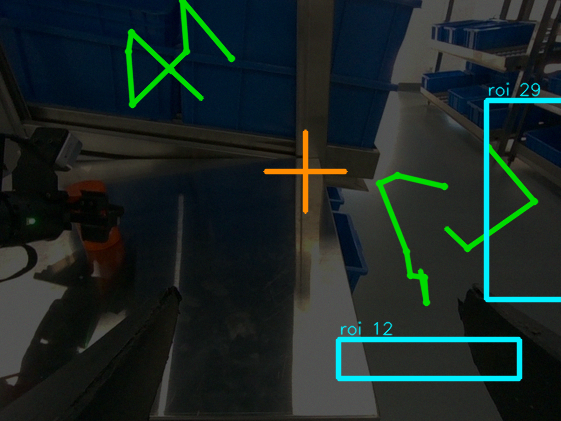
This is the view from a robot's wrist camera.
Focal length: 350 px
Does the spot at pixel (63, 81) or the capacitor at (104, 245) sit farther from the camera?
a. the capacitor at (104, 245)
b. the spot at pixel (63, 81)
b.
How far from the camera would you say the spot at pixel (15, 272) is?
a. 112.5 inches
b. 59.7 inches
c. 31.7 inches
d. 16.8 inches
d.
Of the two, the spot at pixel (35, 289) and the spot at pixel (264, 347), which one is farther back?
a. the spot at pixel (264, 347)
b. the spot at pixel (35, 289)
b.
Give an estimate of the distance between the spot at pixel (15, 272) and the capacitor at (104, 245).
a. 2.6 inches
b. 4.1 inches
b.
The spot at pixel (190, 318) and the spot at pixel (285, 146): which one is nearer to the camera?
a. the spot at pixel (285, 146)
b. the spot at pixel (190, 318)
b.
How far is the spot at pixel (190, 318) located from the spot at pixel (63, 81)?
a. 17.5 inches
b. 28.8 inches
b.
